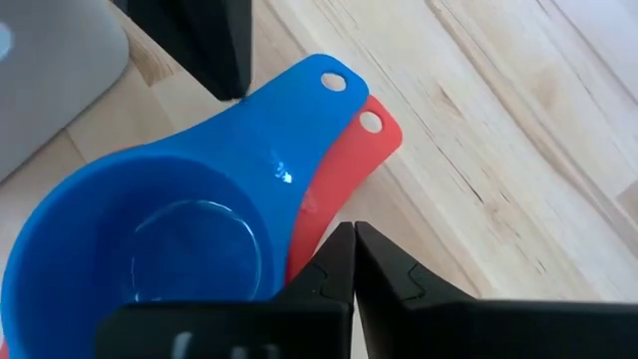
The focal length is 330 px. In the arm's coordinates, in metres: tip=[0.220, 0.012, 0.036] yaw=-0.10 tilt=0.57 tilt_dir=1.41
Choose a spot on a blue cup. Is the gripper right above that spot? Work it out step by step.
Blue cup: pixel (150, 244)
Where the gripper would land: (340, 241)
Offset right in the picture ≈ -0.080 m
Offset up in the picture ≈ -0.003 m
Picture right, in the arm's axes = (cos(yaw), sin(yaw)) = (cos(-0.10), sin(-0.10)) = (0.995, -0.100)
Picture up, in the arm's axes = (-sin(yaw), cos(yaw)) = (0.100, 0.995)
Move = offset right × picture right + offset up × picture up = -0.080 × (0.995, -0.100) + (-0.003) × (0.100, 0.995) = (-0.080, 0.005) m
New position = tip + move = (0.220, 0.012) + (-0.080, 0.005) = (0.140, 0.017) m
Distance to move = √((-0.080)² + 0.005²) = 0.080 m
Lined up (within 0.02 m)? 0.080 ≥ 0.02, so no
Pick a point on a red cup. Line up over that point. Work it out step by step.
Red cup: pixel (343, 175)
Where the gripper would land: (340, 241)
Offset right in the picture ≈ -0.004 m
Offset up in the picture ≈ 0.022 m
Picture right, in the arm's axes = (cos(yaw), sin(yaw)) = (cos(-0.10), sin(-0.10)) = (0.995, -0.100)
Picture up, in the arm's axes = (-sin(yaw), cos(yaw)) = (0.100, 0.995)
Move = offset right × picture right + offset up × picture up = -0.004 × (0.995, -0.100) + 0.022 × (0.100, 0.995) = (-0.002, 0.022) m
New position = tip + move = (0.220, 0.012) + (-0.002, 0.022) = (0.218, 0.034) m
Distance to move = √((-0.002)² + 0.022²) = 0.022 m
Lined up to begin with (within 0.02 m)? 0.022 ≥ 0.02, so no
